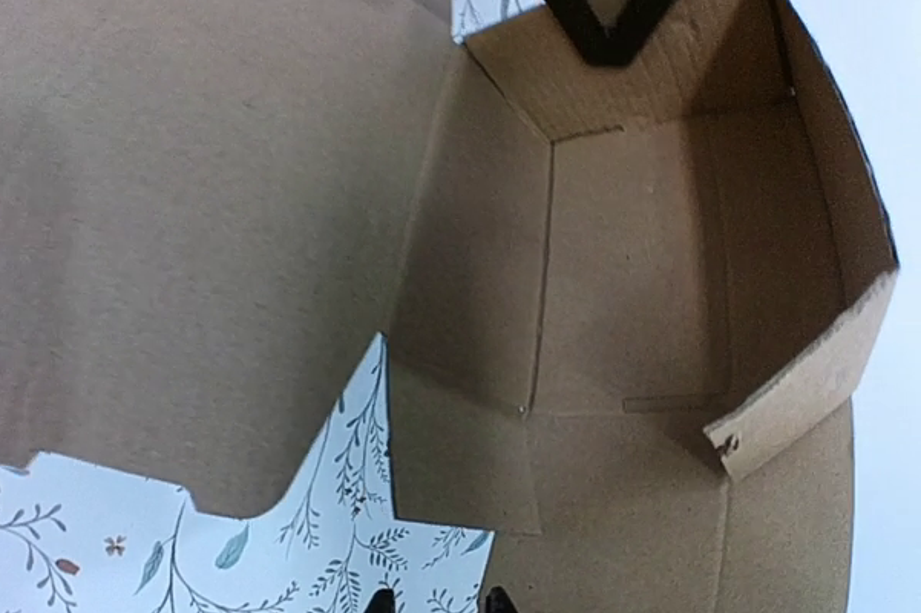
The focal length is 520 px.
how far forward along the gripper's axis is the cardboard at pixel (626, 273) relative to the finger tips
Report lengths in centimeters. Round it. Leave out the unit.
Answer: 8
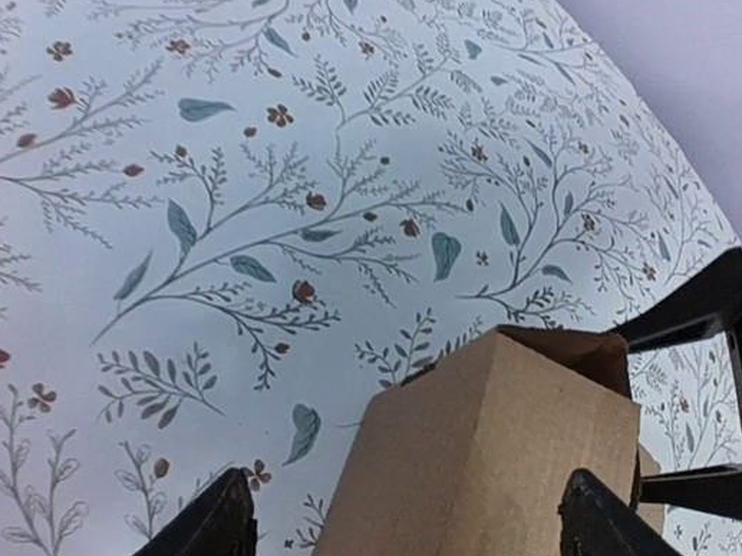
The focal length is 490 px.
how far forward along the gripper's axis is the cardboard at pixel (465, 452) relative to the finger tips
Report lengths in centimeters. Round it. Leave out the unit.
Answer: 2
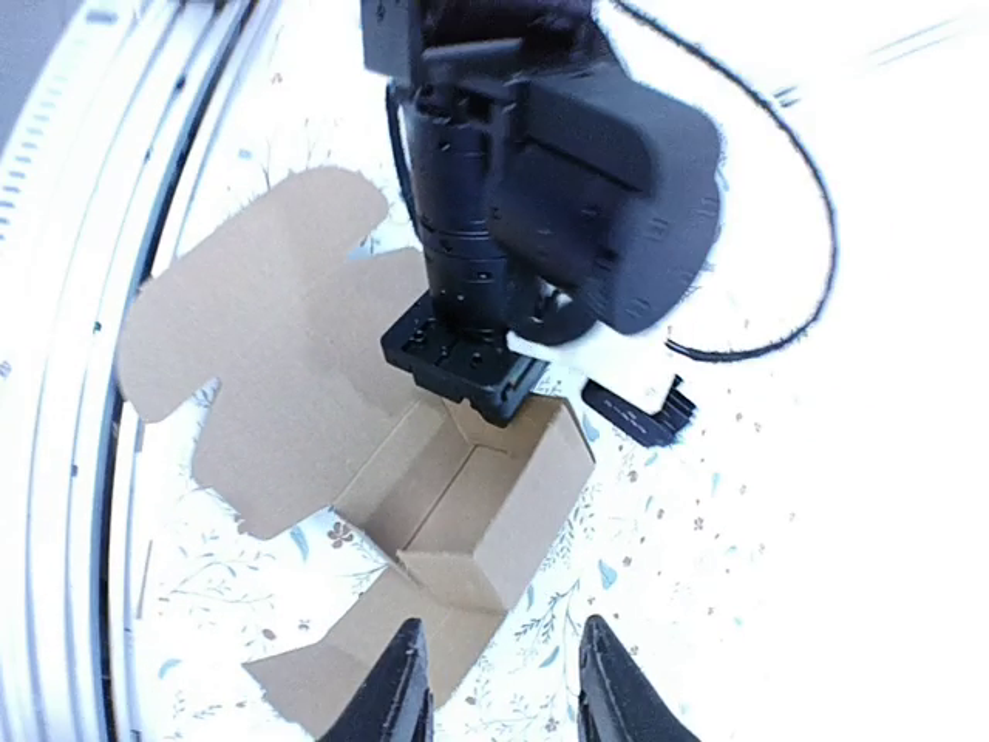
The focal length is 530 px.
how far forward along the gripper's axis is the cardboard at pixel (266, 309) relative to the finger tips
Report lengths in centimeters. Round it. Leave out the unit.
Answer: 19
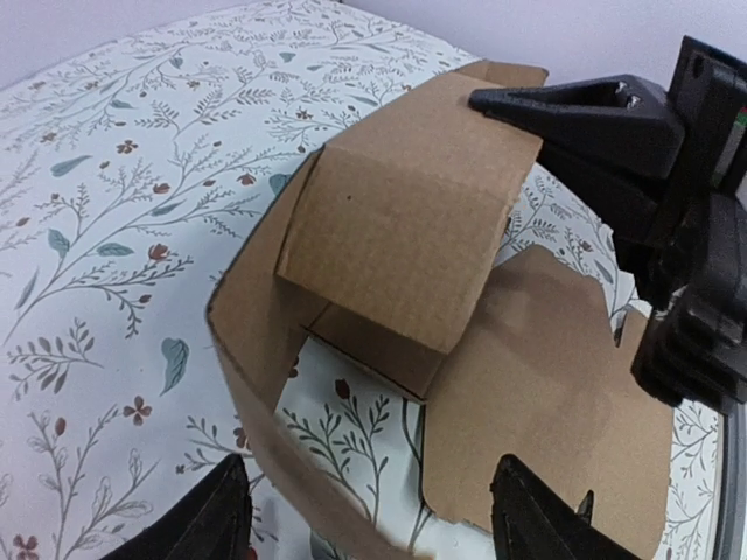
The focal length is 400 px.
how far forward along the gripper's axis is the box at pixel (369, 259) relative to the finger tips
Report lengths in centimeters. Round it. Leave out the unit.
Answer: 3
